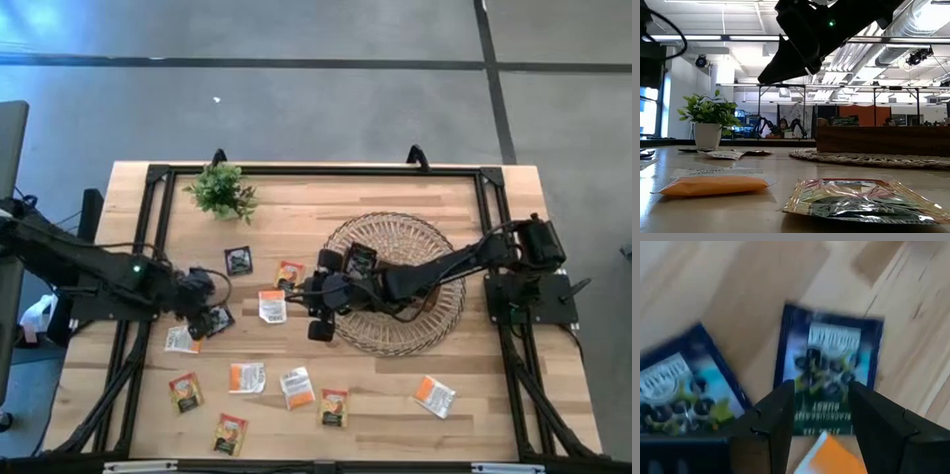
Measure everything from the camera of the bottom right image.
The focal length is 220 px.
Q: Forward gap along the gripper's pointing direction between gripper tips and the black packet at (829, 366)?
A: approximately 22 mm
